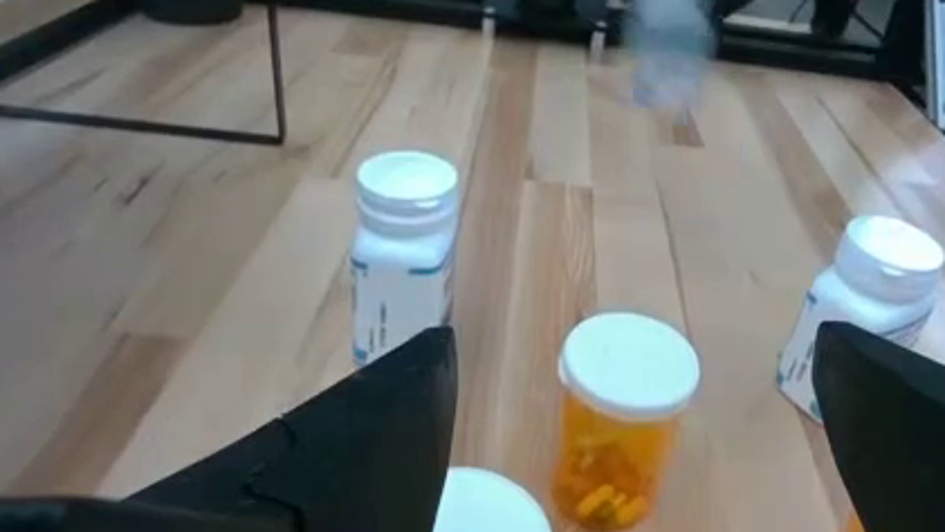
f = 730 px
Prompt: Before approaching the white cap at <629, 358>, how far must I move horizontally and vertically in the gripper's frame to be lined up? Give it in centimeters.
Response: Move the gripper 0.9 cm right and 6.2 cm down.

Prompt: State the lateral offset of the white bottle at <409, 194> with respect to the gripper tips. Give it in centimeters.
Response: 7.0 cm left, approximately.

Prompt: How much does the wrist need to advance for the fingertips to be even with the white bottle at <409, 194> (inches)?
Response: Estimated 6.4 in.

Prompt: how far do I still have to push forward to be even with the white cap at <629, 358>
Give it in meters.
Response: About 0.109 m along the axis.

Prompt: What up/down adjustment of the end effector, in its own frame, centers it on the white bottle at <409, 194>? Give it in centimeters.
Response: Move 2.4 cm down.

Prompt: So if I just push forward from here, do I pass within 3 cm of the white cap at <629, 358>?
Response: Nope

